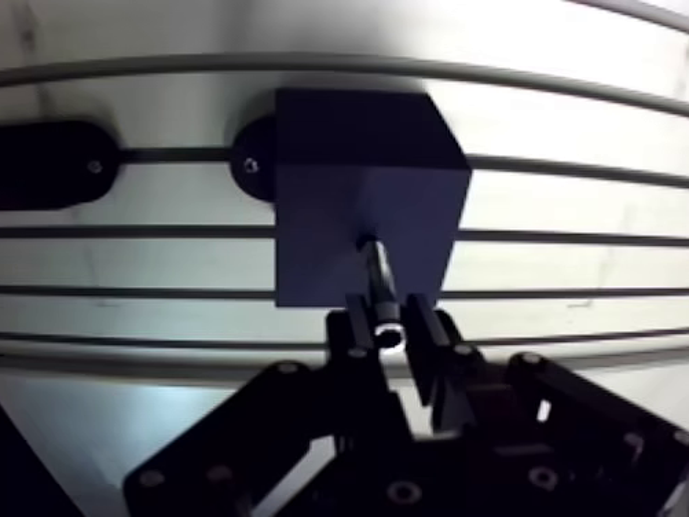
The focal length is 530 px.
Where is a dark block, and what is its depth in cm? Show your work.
Pixel: (359, 165)
Endpoints: (275, 197), (465, 200)
Size in pixels = √((465 - 275)² + (200 - 197)²) = 190 px
Physical size ≈ 7.4 cm
Distance from the camera = focal length · physical size / size in pixels = 530 · 7.4 / 190 = 20.6 cm
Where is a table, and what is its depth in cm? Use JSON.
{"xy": [620, 206], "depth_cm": 28.4}
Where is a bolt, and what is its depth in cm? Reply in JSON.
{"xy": [377, 279], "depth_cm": 18.0}
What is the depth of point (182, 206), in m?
0.284
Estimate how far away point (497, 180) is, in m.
0.274
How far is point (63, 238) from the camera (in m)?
0.297
